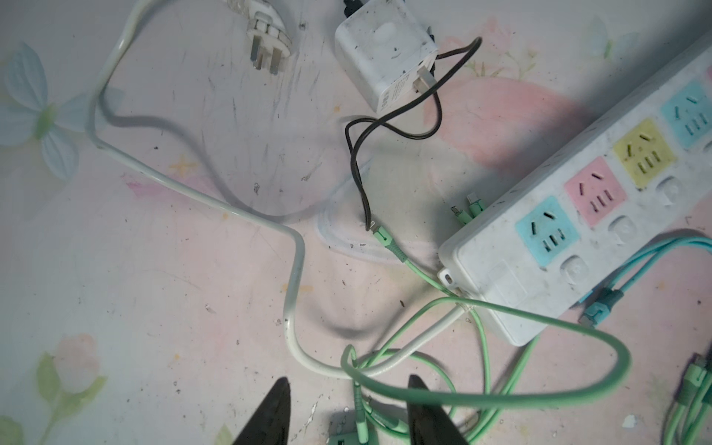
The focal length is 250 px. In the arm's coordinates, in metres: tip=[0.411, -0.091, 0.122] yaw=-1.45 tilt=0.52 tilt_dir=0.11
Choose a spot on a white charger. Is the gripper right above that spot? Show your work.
White charger: pixel (386, 50)
Going straight down, the gripper lands at: (343, 316)
Error right in the picture ~ 0.033 m
Error up in the picture ~ 0.187 m
Picture right, in the arm's axes = (cos(yaw), sin(yaw)) = (cos(-1.45), sin(-1.45)) = (0.121, -0.993)
Picture up, in the arm's axes = (-sin(yaw), cos(yaw)) = (0.993, 0.121)
Move = error right * picture right + error up * picture up = 0.033 * (0.121, -0.993) + 0.187 * (0.993, 0.121) = (0.190, -0.010) m
Goal = tip + move = (0.411, -0.091) + (0.190, -0.010) = (0.601, -0.101) m
Length of the move = sqrt(0.190**2 + (-0.010)**2) = 0.190 m
Lined up (within 0.02 m)? 0.190 >= 0.02, so no
